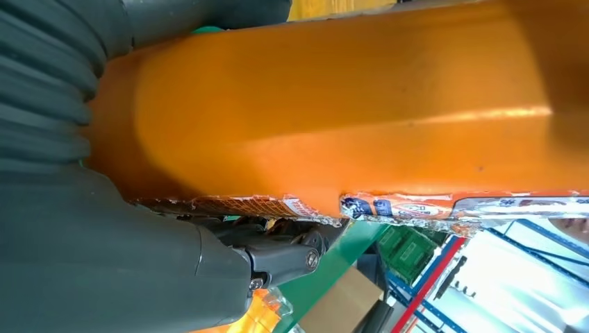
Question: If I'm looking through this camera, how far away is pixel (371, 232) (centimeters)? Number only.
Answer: 69.9

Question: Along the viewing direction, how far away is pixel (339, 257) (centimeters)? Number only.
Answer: 63.8

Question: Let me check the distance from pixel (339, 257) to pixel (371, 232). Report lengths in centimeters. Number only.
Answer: 11.0

